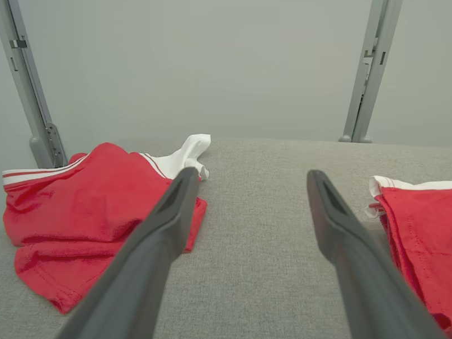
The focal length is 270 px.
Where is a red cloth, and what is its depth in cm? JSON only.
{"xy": [78, 205], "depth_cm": 28.7}
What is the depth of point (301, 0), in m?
0.709
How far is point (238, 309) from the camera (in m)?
0.230
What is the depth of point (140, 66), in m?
0.800
